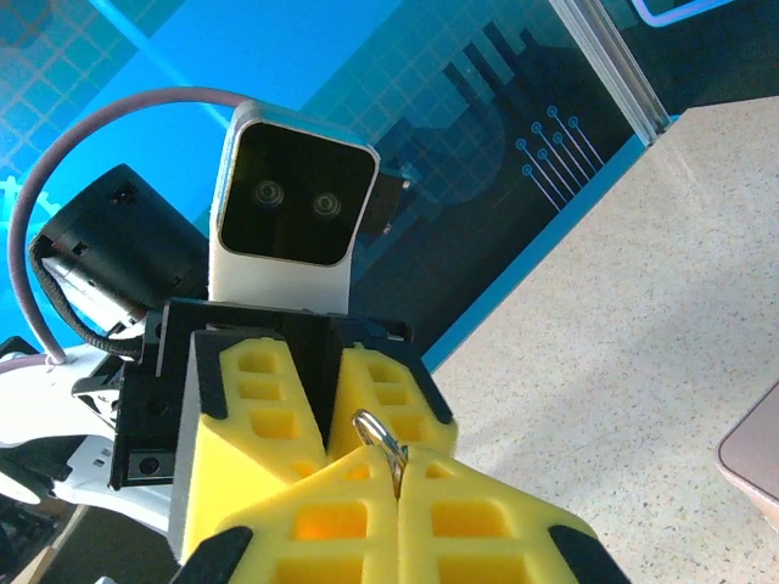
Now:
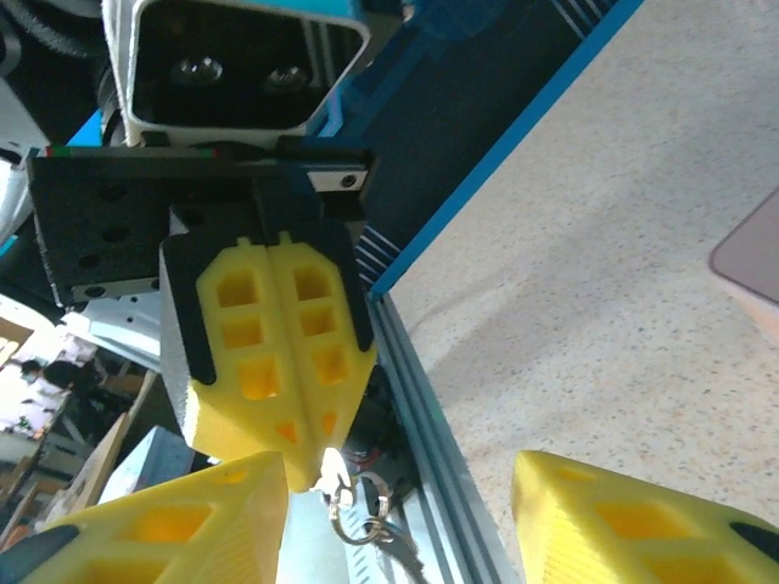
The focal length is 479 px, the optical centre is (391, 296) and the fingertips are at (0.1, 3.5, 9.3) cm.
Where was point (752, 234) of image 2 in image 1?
[755, 433]
